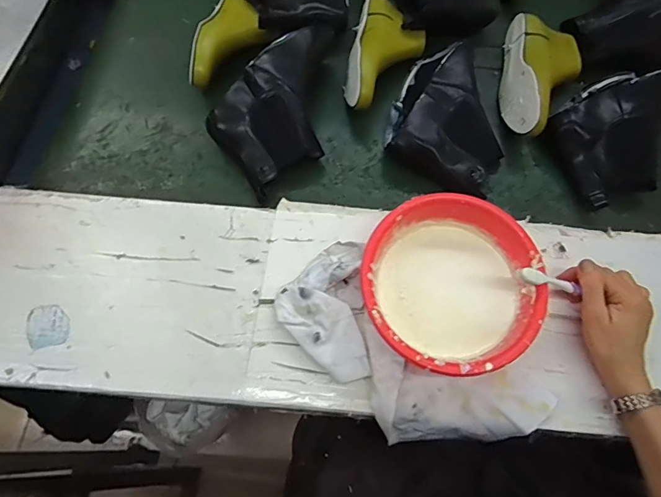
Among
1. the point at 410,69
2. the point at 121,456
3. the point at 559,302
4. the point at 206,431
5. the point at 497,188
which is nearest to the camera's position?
the point at 559,302

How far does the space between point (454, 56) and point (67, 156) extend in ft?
1.929

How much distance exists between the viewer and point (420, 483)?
1.705 feet

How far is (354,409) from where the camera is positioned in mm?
488

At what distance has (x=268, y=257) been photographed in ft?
1.810

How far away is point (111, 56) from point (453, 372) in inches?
29.11

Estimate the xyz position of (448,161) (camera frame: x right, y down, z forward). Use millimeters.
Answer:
(165, -122, 599)

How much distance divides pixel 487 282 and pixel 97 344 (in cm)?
45.0

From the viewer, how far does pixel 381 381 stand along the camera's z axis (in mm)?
476

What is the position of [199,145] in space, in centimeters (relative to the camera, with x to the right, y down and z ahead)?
(-19.4, -15.5, 66.5)

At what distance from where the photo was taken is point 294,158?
2.030 feet

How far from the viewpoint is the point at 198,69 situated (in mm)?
646

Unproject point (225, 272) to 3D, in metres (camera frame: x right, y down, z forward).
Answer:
(-0.126, 0.028, 0.547)

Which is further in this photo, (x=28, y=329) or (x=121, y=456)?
(x=121, y=456)

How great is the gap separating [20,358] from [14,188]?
22.5cm

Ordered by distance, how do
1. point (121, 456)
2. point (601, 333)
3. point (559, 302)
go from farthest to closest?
point (121, 456), point (559, 302), point (601, 333)

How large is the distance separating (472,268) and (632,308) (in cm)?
16.6

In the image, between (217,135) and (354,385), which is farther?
(217,135)

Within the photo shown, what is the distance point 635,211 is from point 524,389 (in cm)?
31.3

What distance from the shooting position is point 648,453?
425 mm

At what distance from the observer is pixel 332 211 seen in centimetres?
57.5

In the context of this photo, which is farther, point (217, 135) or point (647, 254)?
point (217, 135)

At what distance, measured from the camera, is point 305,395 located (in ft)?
1.631
